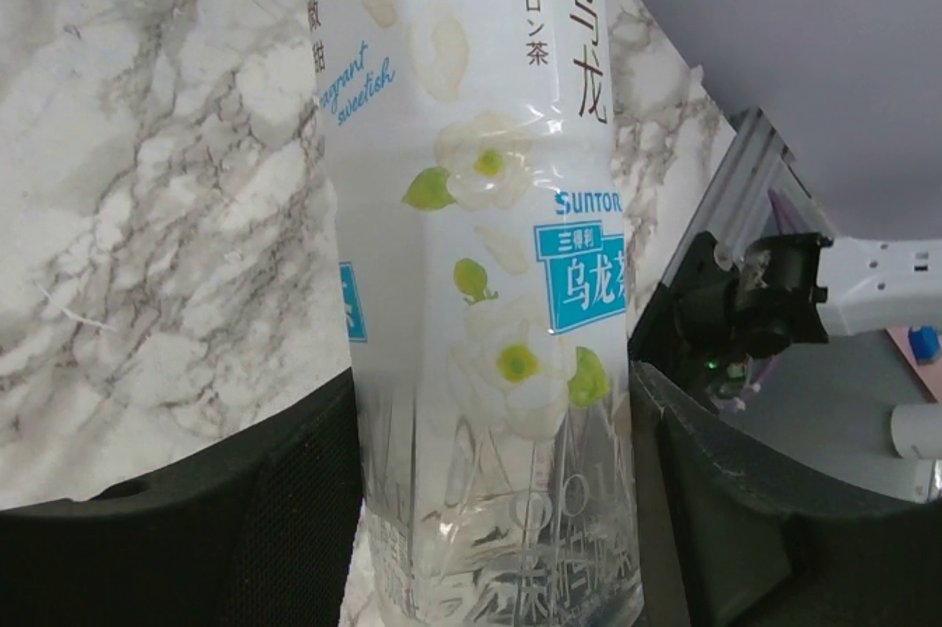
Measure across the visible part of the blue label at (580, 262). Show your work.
Physical size ≈ 1.9 cm
Endpoints: (577, 223), (587, 324)
Size in the image = √((587 − 577)² + (324 − 223)²) = 101 px
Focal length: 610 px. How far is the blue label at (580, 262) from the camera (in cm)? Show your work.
Distance = focal length × physical size / size in the image = 610 × 1.9 / 101 = 11.5 cm
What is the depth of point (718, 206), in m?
0.653
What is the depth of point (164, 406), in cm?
32.4
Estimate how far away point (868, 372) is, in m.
0.775
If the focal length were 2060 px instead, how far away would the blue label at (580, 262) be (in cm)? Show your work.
Distance = focal length × physical size / size in the image = 2060 × 1.9 / 101 = 38.8 cm
